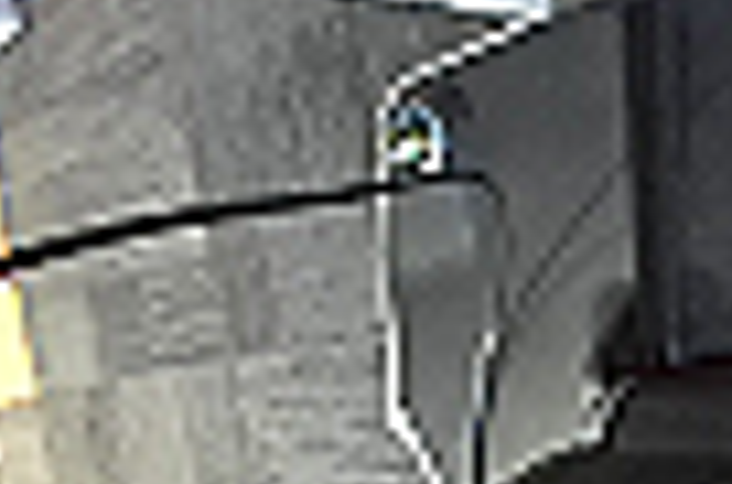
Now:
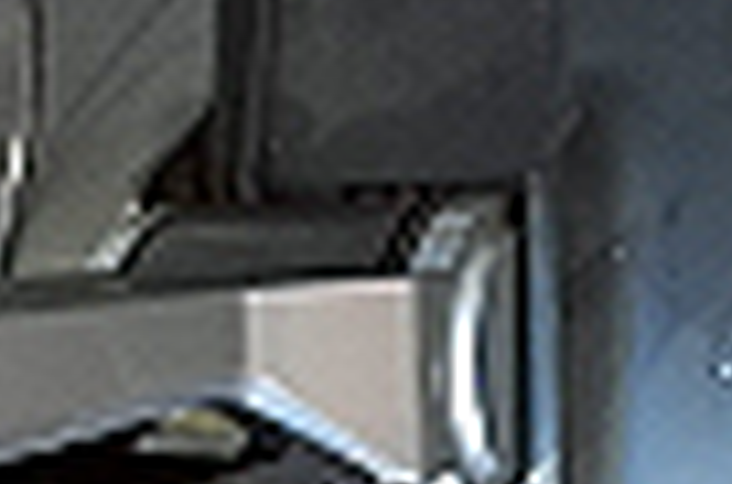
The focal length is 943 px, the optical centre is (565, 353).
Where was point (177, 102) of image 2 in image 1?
[609, 286]
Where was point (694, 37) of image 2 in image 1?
out of view
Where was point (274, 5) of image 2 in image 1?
[676, 193]
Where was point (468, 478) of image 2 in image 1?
out of view
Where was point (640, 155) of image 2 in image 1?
out of view
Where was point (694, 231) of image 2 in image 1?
out of view
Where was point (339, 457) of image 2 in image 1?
out of view
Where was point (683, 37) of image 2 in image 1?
out of view
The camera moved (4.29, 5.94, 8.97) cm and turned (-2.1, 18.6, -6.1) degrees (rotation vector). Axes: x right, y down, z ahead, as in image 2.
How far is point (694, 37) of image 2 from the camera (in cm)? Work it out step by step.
Same point in image 1: out of view, so can't triangulate
Depth by eye ≈ 39.5 cm
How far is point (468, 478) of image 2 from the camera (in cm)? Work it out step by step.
Same point in image 1: out of view, so can't triangulate
Depth by eye ≈ 36.4 cm
